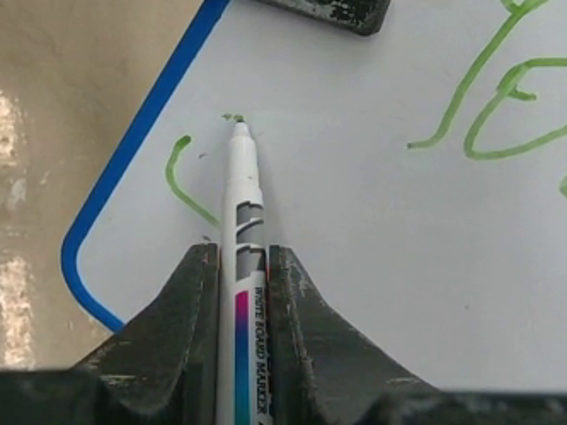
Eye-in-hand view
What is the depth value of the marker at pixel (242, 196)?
approximately 6.0 inches

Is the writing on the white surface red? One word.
No

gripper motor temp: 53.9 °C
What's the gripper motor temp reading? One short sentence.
The gripper motor temperature reads 53.9 °C.

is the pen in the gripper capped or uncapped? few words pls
uncapped, tip exposed

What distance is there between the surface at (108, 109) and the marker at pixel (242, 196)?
approximately 11.1 inches

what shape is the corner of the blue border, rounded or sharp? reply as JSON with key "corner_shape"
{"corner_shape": "rounded"}

